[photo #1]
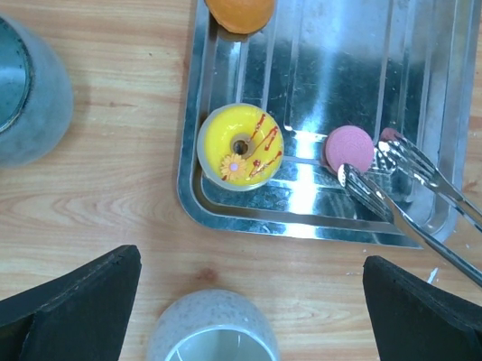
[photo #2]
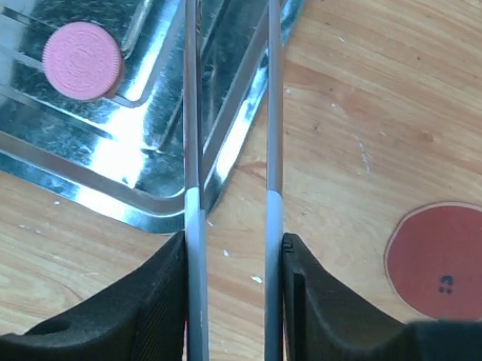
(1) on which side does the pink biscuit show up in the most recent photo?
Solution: left
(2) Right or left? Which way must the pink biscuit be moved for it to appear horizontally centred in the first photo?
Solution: left
